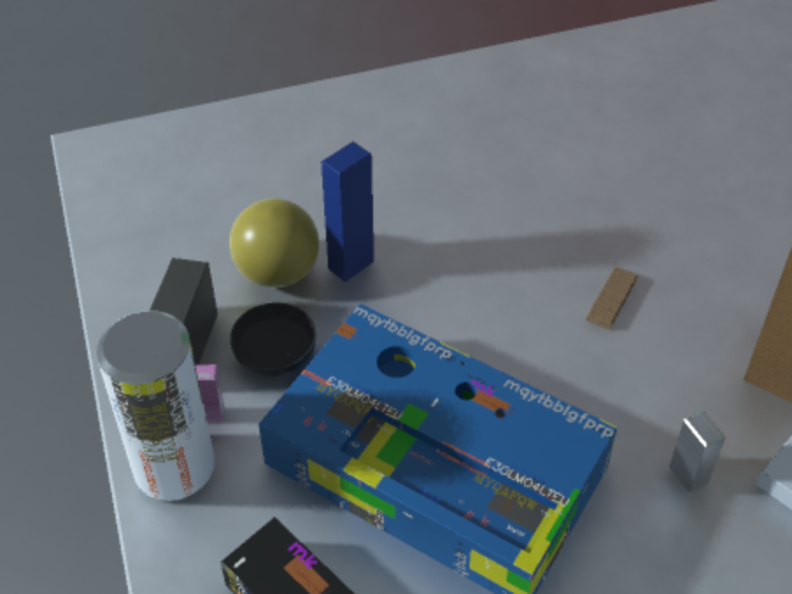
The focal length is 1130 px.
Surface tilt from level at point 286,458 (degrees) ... 90
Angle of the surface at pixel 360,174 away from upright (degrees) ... 1
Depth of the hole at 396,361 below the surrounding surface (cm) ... 1.5
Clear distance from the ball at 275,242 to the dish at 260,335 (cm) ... 1.3
